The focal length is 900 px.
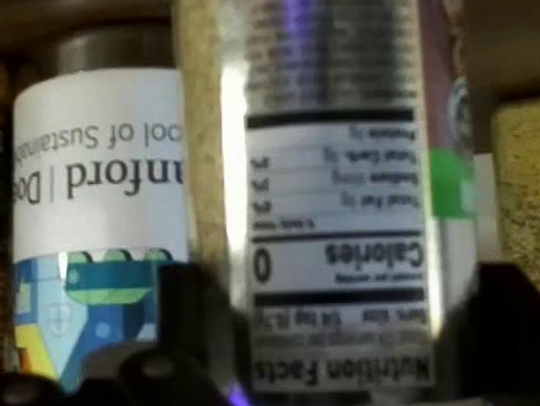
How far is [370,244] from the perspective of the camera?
14.4cm

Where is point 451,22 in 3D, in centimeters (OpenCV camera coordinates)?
(3.0, -3.1, 15.8)

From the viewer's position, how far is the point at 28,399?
11.1 cm

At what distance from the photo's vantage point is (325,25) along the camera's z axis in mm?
148

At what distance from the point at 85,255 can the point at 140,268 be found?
15 mm

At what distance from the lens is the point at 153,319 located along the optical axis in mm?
223

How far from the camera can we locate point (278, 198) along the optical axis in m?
0.146

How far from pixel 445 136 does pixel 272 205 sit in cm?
3.1

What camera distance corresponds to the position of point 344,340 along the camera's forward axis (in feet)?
0.465

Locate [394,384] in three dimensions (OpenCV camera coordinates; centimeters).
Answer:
(1.9, 2.8, 14.2)

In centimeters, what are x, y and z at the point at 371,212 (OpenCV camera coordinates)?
(1.6, 0.2, 14.5)

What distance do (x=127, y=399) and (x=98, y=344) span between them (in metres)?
0.108

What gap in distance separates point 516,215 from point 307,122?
0.193m

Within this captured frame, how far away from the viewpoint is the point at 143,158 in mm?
231

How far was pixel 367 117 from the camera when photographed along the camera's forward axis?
14.6cm

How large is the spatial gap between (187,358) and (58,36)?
0.501 ft

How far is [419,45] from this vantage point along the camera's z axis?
15.2 centimetres

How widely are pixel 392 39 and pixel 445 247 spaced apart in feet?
0.114
